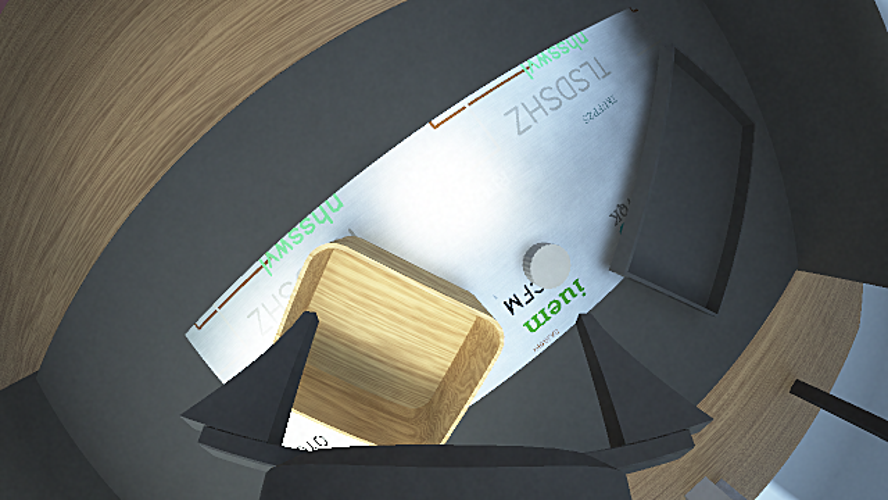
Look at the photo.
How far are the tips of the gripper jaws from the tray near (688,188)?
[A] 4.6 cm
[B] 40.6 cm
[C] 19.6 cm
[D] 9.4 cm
B
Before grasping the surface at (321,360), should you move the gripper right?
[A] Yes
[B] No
B
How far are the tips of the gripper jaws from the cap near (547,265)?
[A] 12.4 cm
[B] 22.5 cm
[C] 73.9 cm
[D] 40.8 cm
B
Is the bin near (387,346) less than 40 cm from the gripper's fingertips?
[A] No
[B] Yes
B
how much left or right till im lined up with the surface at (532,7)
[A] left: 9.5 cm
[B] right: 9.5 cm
B
